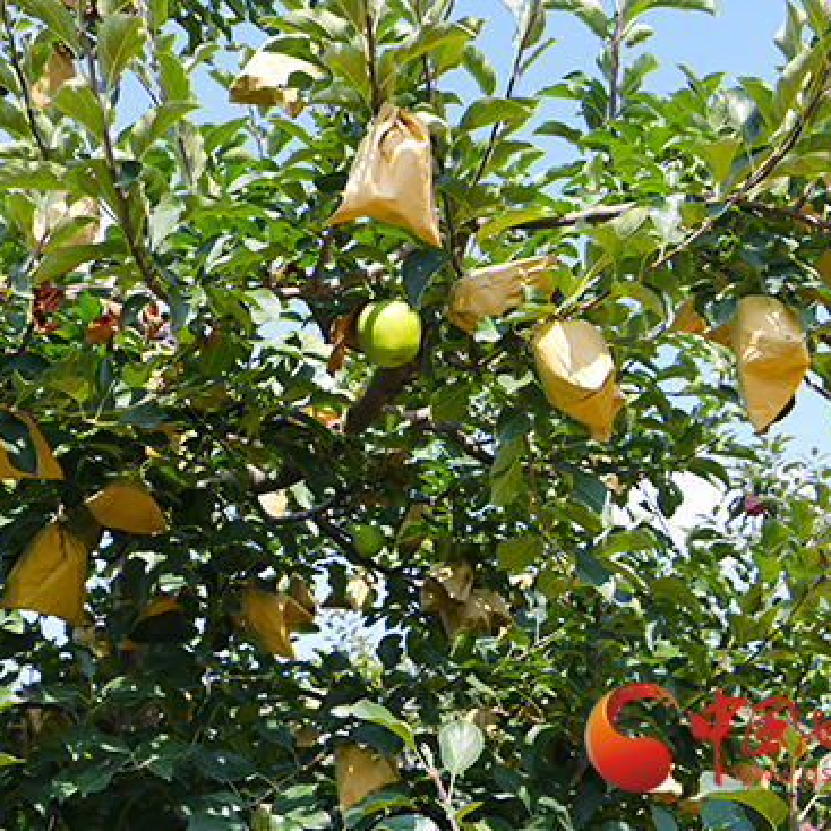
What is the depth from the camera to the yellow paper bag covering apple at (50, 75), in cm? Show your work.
Edges: (68, 54), (37, 108)
Actual size parallel to the image plane ~ 19.5 cm
Size in the image = sqrt((68 - 37)**2 + (108 - 54)**2) = 62 px
Focal length ~ 950 px
Distance = focal length * actual size / size in the image = 950 * 19.5 / 62 = 298.8 cm
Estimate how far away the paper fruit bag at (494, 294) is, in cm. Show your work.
Edges: (446, 317), (554, 256)
Actual size parallel to the image plane ~ 20.0 cm
Size in the image = sqrt((554 - 446)**2 + (317 - 256)**2) = 124 px
Distance = focal length * actual size / size in the image = 950 * 20.0 / 124 = 153.2 cm
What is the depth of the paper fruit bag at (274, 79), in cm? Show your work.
Edges: (231, 84), (304, 103)
Actual size parallel to the image plane ~ 13.1 cm
Size in the image = sqrt((304 - 231)**2 + (103 - 84)**2) = 75 px
Distance = focal length * actual size / size in the image = 950 * 13.1 / 75 = 165.9 cm
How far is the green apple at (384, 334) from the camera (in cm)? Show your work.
Edges: (389, 300), (389, 368)
Actual size parallel to the image plane ~ 11.5 cm
Size in the image = 368 - 300 = 68 px
Distance = focal length * actual size / size in the image = 950 * 11.5 / 68 = 160.7 cm
